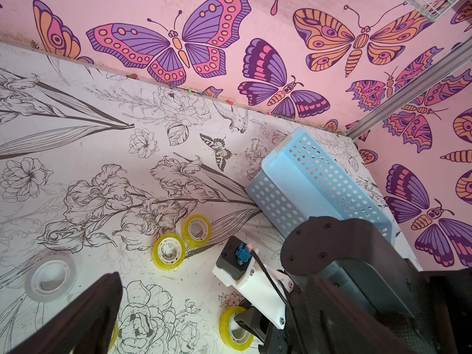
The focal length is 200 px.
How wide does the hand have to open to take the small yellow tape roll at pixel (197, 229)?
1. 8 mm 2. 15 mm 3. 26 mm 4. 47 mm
4. 47 mm
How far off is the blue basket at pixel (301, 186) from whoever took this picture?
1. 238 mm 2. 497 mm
2. 497 mm
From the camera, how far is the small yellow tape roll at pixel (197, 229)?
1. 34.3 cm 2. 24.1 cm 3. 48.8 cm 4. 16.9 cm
1. 34.3 cm
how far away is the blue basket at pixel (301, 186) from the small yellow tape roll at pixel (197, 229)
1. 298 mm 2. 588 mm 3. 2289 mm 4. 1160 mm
1. 298 mm
